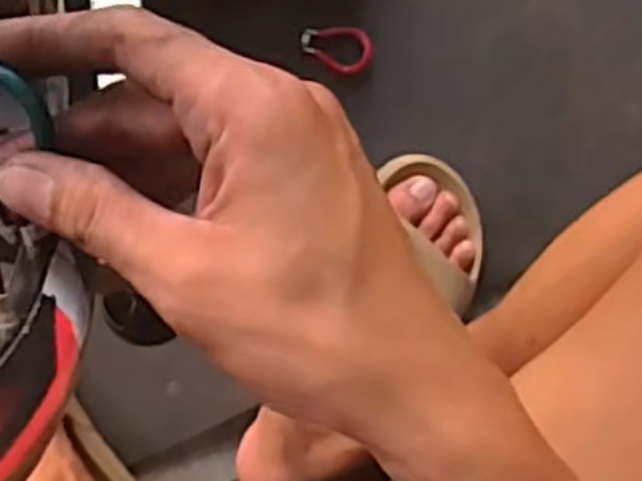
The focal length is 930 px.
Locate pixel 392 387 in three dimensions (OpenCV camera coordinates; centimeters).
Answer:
(1.9, 3.8, 24.1)

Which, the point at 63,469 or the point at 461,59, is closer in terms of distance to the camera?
the point at 63,469

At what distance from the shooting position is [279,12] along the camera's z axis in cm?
70.2

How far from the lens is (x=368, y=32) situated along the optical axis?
0.715 meters

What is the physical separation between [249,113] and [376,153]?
49.5 centimetres

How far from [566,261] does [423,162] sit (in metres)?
0.267

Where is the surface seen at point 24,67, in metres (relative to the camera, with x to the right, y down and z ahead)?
(-0.083, -0.049, 0.263)

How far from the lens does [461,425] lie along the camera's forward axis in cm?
24.5

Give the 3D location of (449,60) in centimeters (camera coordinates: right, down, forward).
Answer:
(10.2, -14.2, 73.1)

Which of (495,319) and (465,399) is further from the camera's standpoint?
(495,319)

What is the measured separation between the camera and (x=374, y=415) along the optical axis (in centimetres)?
24.3

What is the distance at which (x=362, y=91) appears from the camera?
0.717 metres

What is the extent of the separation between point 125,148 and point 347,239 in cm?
7.7

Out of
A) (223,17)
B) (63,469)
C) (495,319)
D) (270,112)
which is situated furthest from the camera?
(223,17)

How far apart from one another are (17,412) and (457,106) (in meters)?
0.584

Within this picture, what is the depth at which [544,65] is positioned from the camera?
2.417 ft

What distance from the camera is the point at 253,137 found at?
0.777ft

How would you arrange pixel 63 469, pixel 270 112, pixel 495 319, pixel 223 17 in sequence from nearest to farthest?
pixel 270 112, pixel 495 319, pixel 63 469, pixel 223 17

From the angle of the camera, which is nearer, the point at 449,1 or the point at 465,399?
the point at 465,399

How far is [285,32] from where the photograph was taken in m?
0.708

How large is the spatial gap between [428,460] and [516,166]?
0.522 meters

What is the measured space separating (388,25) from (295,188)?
0.507m

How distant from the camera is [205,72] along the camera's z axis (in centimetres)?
24.2
